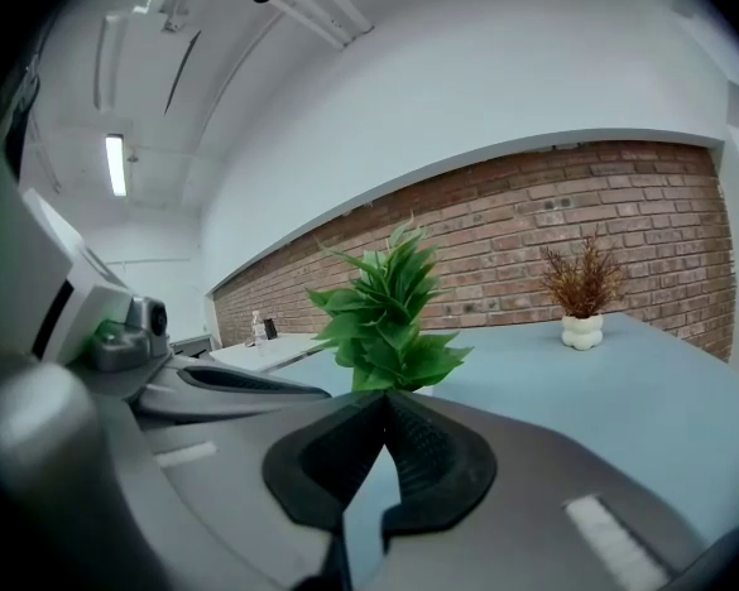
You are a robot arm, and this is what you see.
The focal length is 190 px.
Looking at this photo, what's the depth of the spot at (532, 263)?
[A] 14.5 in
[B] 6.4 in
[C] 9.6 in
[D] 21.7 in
D
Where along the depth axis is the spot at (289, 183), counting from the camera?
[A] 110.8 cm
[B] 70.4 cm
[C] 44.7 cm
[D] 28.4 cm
A
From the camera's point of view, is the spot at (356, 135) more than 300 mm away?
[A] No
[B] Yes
B
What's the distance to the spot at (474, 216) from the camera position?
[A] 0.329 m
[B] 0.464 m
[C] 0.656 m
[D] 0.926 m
C
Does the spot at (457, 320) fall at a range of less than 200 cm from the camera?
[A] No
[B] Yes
B
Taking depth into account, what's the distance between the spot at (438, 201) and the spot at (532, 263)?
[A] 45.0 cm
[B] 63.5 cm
A
